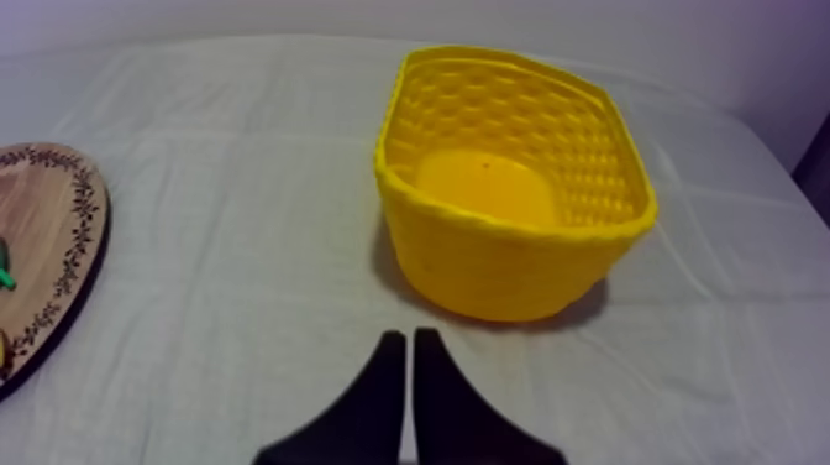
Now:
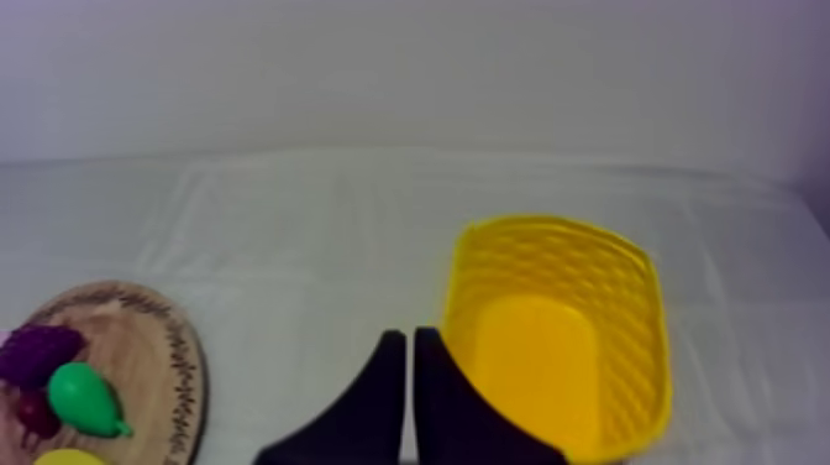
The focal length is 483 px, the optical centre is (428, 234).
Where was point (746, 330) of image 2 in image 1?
[707, 212]
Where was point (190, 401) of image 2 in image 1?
[86, 240]
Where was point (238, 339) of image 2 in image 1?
[152, 185]
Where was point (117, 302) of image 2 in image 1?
[26, 161]
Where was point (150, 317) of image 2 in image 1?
[58, 170]
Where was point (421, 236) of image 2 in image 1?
[358, 102]
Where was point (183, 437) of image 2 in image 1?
[71, 278]
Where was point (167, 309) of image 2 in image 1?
[78, 160]
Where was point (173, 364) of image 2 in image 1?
[75, 208]
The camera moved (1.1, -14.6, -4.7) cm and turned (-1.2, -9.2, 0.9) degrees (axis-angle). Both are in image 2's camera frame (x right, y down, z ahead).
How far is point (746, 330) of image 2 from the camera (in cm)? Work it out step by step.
Match in image 1: (707, 212)
Lens distortion: too large to triangulate
Depth ~ 44.9 cm
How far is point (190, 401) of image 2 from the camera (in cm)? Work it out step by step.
Match in image 1: (86, 240)
Lens distortion: too large to triangulate
Depth ~ 37.2 cm
